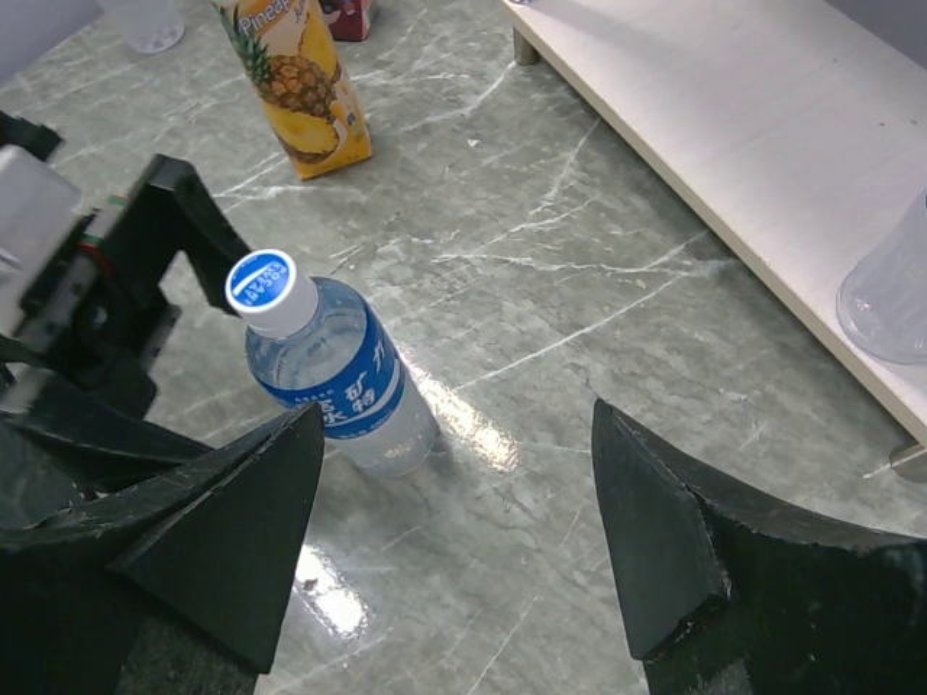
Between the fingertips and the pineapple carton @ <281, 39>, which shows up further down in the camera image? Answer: The fingertips.
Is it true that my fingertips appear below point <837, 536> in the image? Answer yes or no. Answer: No.
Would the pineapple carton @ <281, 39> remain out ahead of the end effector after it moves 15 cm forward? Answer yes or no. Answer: Yes.
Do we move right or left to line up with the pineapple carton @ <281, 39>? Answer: Left.
